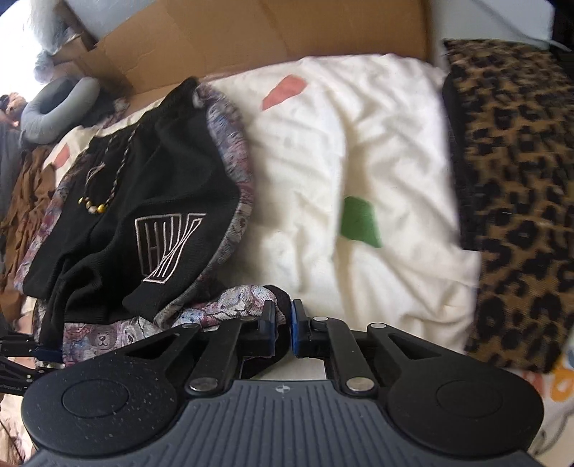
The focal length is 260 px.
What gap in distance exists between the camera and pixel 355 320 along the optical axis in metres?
0.178

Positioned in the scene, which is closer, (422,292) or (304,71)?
(422,292)

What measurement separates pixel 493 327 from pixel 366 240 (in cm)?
12.1

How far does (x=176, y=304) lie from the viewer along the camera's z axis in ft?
0.634

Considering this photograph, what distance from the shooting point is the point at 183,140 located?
312 mm

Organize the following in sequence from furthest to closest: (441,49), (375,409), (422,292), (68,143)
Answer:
1. (68,143)
2. (441,49)
3. (422,292)
4. (375,409)

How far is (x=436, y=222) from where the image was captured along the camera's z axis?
0.634ft

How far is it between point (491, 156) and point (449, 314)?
117 mm

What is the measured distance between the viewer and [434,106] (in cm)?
23.0

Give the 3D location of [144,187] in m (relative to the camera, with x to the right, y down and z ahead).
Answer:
(-0.178, -0.074, 0.305)

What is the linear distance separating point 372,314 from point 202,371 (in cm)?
14.2

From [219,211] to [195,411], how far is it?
197 mm

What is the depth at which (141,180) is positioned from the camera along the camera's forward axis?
1.031 ft

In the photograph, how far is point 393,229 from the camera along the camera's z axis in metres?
0.204

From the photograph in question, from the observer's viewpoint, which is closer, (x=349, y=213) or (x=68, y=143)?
(x=349, y=213)

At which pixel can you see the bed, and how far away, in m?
(323, 151), 0.256 m

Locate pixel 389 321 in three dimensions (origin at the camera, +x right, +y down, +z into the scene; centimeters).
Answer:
(7.3, 5.2, 16.9)

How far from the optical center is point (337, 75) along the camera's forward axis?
0.968 ft
